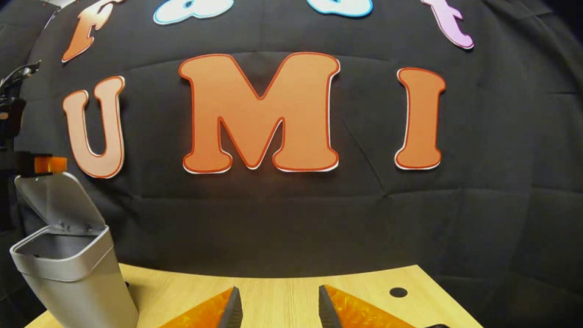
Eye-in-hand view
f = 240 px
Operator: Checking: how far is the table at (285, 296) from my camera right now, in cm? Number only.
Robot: 59.5
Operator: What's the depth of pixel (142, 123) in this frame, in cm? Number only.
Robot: 53.5
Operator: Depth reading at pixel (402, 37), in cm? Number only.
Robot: 52.7
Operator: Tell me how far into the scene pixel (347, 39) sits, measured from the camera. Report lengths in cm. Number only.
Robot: 52.6
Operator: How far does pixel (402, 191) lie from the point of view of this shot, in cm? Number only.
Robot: 62.3
